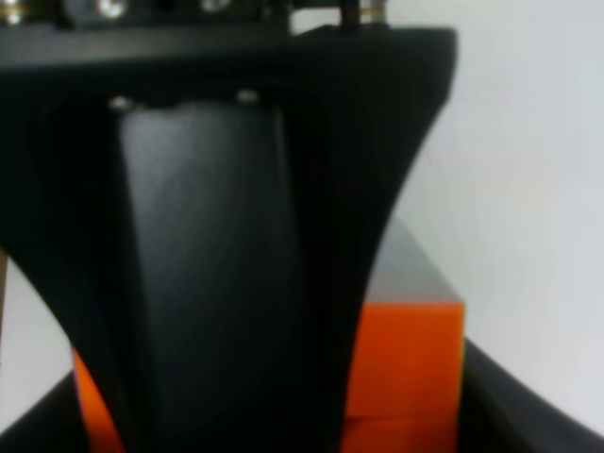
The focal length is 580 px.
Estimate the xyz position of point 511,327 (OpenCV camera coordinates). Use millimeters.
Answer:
(126, 55, 360)

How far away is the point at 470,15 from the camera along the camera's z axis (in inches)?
15.42

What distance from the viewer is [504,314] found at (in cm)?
36.2

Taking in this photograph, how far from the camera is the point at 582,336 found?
0.361m

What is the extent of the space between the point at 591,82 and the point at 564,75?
0.017 meters

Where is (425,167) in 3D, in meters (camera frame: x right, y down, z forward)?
(0.080, -0.048, 0.392)

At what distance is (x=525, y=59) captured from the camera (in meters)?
0.393

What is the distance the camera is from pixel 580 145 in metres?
0.387

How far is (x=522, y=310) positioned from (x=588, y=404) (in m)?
0.065

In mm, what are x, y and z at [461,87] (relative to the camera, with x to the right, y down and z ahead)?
(105, -104, 400)

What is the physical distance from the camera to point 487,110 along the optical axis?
1.313ft

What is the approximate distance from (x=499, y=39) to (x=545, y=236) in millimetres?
136

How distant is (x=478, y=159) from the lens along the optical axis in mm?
395

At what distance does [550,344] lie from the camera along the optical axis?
1.176 ft

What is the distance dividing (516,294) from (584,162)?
101 mm

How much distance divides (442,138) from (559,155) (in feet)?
0.254

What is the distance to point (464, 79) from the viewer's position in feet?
1.310

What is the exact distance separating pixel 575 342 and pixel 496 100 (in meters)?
0.167
